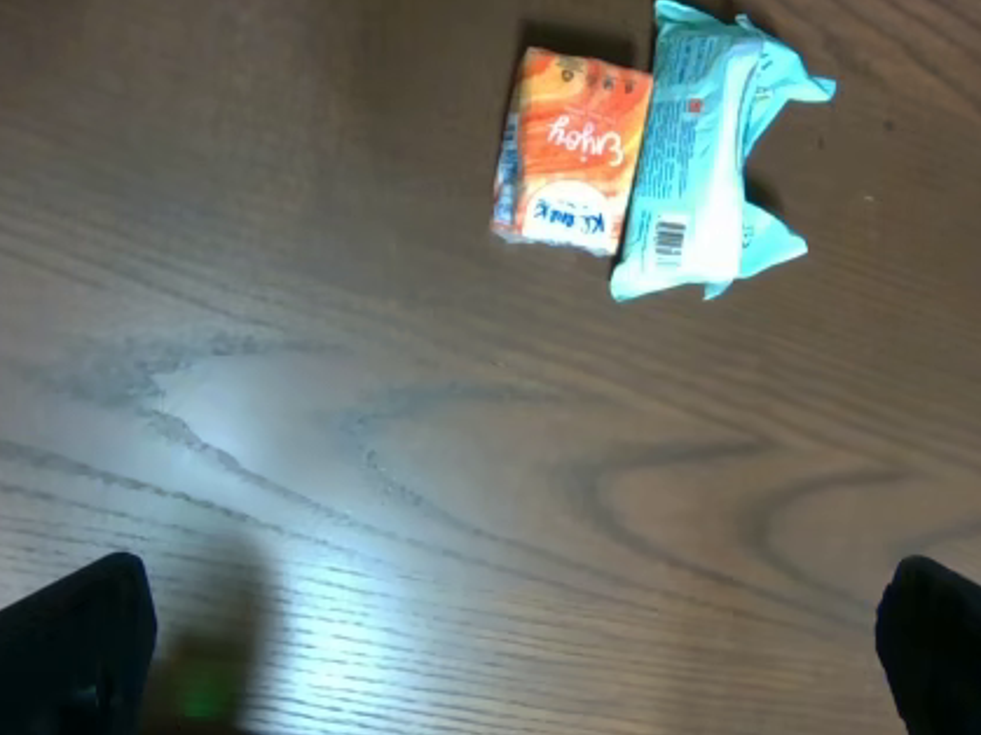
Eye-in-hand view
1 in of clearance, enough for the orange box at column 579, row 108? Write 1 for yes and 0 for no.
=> 0
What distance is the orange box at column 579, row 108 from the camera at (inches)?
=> 11.7 in.
